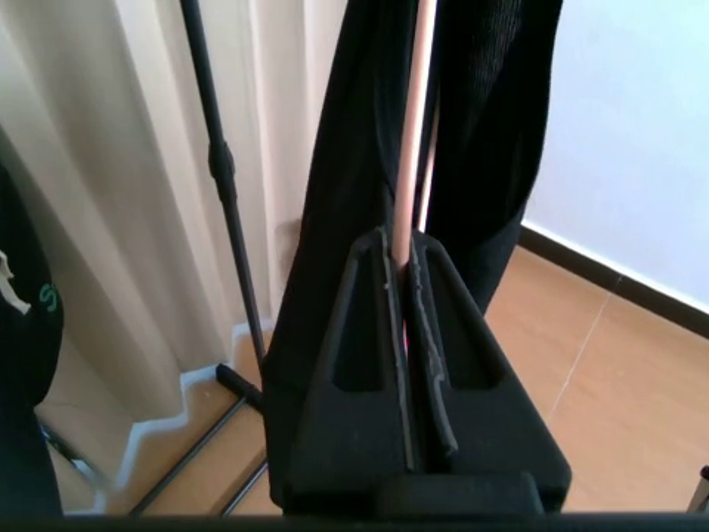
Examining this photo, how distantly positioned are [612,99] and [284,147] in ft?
2.80

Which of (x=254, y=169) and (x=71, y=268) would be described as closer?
(x=71, y=268)

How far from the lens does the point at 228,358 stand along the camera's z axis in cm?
133.8

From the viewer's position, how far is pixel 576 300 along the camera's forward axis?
1.53 metres

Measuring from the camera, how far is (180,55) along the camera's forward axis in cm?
82.0

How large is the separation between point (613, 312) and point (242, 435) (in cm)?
117.8

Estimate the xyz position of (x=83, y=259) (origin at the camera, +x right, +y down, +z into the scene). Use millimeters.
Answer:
(-441, -11, 790)

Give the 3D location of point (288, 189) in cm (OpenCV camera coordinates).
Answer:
(-16.3, -19.3, 122.8)

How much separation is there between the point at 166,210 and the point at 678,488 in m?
1.33

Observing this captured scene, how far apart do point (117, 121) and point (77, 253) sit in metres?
0.22

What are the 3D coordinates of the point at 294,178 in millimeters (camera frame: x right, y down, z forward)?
(-146, -221, 1212)

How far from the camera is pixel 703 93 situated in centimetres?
109.0

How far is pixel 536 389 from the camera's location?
4.347 ft

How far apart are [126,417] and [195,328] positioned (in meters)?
0.27

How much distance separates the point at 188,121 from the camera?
35.77 inches

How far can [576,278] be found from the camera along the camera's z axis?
5.244 ft

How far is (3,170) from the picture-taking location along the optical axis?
1.991 feet

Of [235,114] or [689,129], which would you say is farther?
[689,129]

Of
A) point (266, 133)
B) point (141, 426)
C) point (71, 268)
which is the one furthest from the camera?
point (141, 426)

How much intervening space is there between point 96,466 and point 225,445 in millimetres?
290

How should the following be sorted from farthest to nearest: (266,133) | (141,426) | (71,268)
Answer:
(141,426)
(266,133)
(71,268)

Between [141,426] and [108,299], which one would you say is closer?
[108,299]

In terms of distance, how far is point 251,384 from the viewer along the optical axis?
1.30 m
